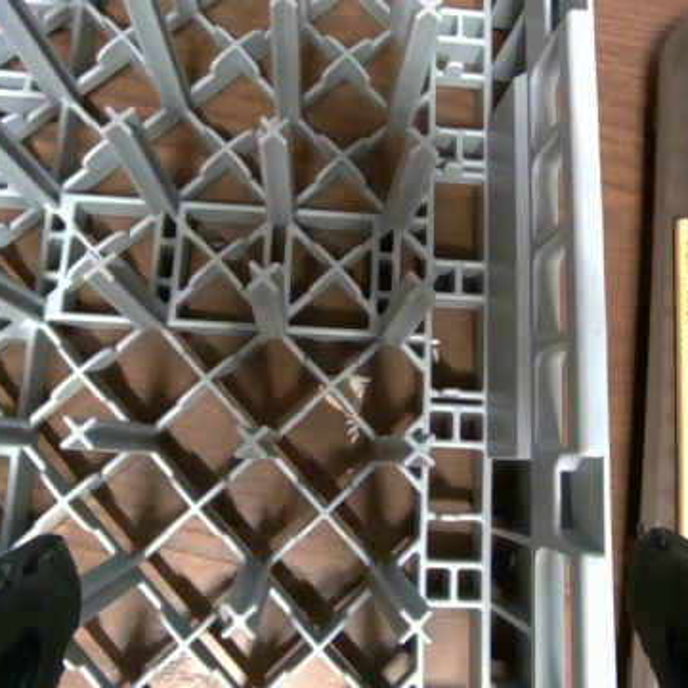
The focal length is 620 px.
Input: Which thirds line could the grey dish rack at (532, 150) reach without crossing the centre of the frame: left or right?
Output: right
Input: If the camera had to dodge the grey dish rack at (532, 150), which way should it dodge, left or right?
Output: left
